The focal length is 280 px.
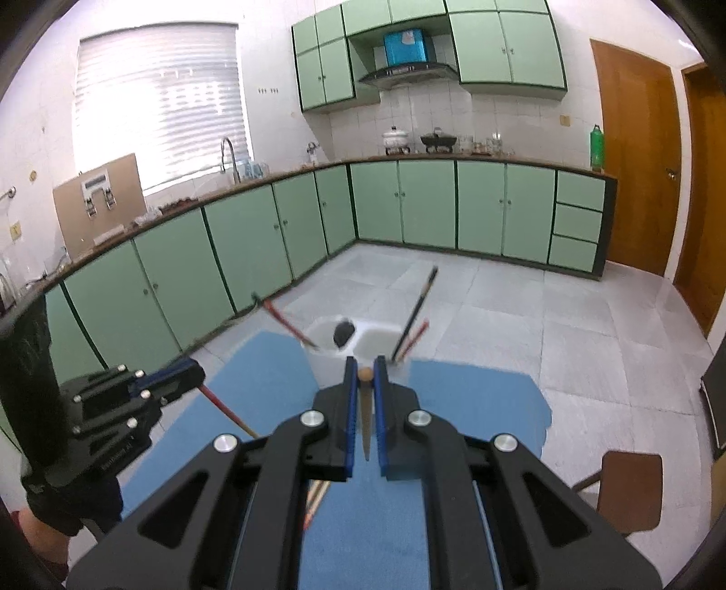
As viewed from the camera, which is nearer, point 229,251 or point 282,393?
point 282,393

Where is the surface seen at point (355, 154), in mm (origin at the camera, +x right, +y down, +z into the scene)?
(-98, -1497, 2650)

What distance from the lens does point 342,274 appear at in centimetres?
202.3

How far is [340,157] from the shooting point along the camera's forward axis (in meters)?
2.749

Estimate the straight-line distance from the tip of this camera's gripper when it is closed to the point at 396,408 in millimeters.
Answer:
42

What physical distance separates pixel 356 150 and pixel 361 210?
0.802 m

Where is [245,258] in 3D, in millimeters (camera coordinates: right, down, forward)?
(-721, -235, 1561)

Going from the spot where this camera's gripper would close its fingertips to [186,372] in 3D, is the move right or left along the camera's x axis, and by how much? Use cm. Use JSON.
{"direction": "left", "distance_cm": 12.7}

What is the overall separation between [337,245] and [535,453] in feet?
7.114

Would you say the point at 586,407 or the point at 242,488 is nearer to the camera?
the point at 242,488

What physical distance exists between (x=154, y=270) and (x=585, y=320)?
2.317 meters

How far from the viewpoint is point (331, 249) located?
7.312 ft

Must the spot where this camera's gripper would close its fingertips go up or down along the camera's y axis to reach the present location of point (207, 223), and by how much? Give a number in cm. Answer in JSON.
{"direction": "up", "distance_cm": 43.8}

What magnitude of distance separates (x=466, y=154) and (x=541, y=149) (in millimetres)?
737

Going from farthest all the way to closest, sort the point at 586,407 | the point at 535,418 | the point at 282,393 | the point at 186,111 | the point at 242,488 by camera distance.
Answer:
the point at 186,111 → the point at 586,407 → the point at 282,393 → the point at 535,418 → the point at 242,488

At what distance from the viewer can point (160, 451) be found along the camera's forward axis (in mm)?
333

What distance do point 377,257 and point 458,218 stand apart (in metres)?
0.710

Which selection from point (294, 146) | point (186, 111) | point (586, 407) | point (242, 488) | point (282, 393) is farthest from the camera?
point (294, 146)

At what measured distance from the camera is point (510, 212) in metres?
1.694

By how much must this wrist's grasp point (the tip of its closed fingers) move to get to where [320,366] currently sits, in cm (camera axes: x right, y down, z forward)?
(-6.6, 6.1, 25.9)

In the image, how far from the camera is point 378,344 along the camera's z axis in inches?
15.23

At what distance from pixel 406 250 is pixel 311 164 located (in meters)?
1.103

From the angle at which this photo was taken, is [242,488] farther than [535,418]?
No

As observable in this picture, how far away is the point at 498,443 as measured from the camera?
64 millimetres

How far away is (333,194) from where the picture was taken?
83.91 inches

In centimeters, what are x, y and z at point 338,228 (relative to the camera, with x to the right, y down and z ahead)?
(-22.5, -58.2, 226.6)

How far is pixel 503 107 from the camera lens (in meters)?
1.681
